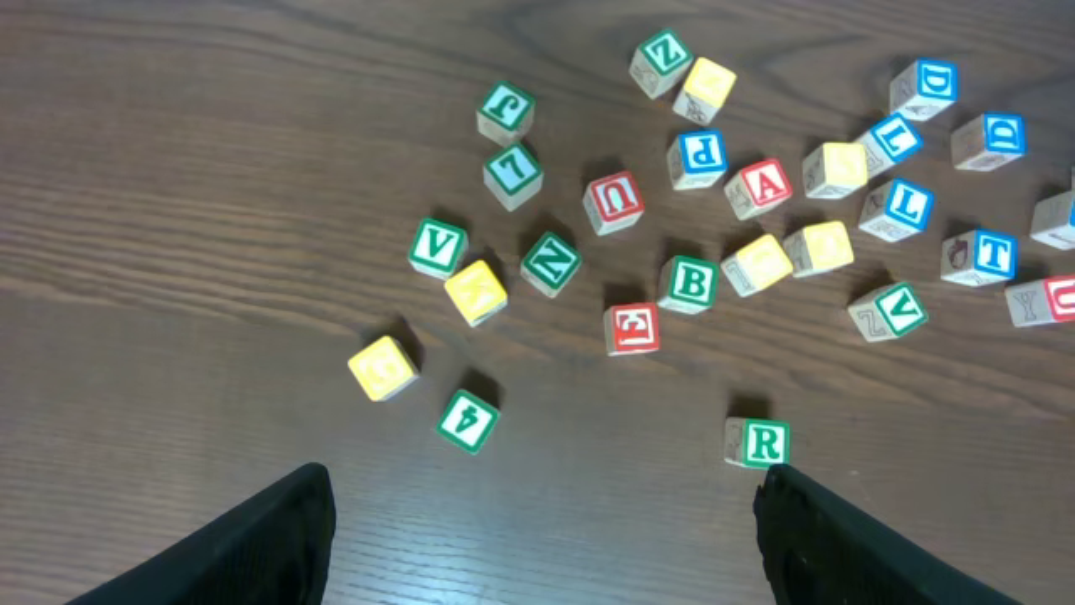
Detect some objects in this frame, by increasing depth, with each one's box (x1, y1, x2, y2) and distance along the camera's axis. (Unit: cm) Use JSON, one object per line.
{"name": "green letter cube", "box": [438, 390, 499, 455], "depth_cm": 33.5}
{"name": "yellow cube", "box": [348, 336, 418, 402], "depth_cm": 33.7}
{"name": "green letter cube", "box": [724, 417, 791, 469], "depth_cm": 34.3}
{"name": "yellow cube", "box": [445, 260, 507, 328], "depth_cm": 34.9}
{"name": "red letter cube", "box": [605, 302, 660, 356], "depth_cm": 35.1}
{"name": "green letter cube", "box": [408, 218, 467, 279], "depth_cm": 35.1}
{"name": "green letter cube", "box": [521, 232, 581, 297], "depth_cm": 35.5}
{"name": "green letter cube", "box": [657, 255, 717, 314], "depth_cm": 35.8}
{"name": "green letter cube", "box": [484, 143, 543, 212], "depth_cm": 36.3}
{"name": "yellow cube", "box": [721, 234, 793, 297], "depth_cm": 36.3}
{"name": "green letter cube", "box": [848, 282, 929, 343], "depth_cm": 36.3}
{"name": "red letter cube", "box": [583, 171, 645, 235], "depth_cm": 36.4}
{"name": "yellow cube", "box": [783, 220, 855, 277], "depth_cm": 36.8}
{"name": "green letter cube", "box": [477, 81, 536, 146], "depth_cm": 37.1}
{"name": "red letter cube", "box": [724, 160, 793, 220], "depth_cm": 37.2}
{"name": "blue letter cube", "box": [941, 229, 1018, 287], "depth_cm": 37.4}
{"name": "yellow cube", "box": [803, 143, 868, 200], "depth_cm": 37.9}
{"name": "yellow cube", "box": [672, 57, 737, 124], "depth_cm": 38.3}
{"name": "green letter cube", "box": [630, 29, 694, 99], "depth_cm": 38.4}

